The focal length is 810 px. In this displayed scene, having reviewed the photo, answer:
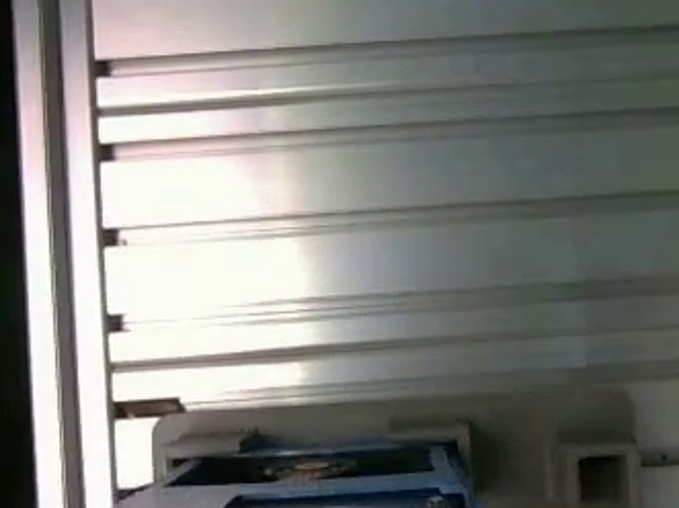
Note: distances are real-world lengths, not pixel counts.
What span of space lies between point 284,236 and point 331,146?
0.047 m

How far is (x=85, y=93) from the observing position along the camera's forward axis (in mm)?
392

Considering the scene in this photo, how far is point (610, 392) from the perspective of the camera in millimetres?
359

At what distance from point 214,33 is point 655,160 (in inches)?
8.49

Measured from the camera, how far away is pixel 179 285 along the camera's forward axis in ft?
1.256

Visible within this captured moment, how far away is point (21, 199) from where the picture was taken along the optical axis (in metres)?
0.391

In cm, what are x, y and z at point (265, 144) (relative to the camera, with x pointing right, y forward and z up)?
(-3.4, 38.7, 5.1)

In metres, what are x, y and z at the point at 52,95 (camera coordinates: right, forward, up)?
(-0.134, 0.397, 0.074)

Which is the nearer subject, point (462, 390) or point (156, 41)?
point (462, 390)

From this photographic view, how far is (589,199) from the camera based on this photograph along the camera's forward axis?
0.371 metres

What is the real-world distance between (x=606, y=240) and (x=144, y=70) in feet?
0.756

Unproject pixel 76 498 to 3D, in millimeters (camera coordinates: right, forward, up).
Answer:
(-119, 380, -112)

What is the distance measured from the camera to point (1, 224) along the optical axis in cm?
125.2

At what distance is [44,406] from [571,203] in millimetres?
260

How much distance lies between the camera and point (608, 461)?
33.4cm

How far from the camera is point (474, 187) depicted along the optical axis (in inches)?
14.81

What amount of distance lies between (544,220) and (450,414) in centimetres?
10.0

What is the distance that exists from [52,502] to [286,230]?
0.163m

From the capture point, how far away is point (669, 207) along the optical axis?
36.8cm
